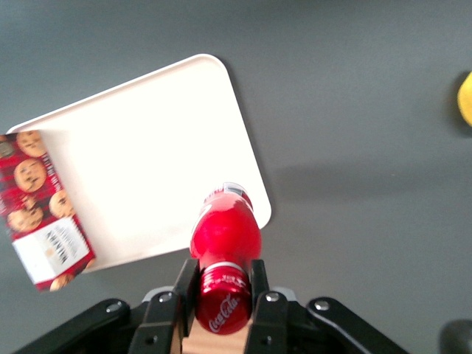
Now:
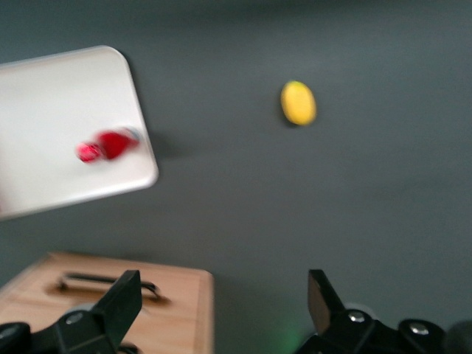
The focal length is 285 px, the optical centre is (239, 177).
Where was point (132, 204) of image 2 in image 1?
hidden
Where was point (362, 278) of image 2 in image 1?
out of view
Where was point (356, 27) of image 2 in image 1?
out of view
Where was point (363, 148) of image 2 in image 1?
out of view
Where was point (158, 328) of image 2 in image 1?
out of view
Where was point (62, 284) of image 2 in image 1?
out of view
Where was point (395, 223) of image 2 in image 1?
out of view
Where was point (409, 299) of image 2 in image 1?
out of view
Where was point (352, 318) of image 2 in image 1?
on the gripper
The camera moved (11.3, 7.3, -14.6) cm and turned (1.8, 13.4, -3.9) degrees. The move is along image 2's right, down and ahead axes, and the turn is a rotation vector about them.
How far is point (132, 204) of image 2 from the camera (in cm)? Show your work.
In image 1: hidden, so can't triangulate
Depth ~ 57.4 cm
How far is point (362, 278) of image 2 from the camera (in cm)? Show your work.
In image 1: out of view, so can't triangulate
Depth ~ 67.7 cm
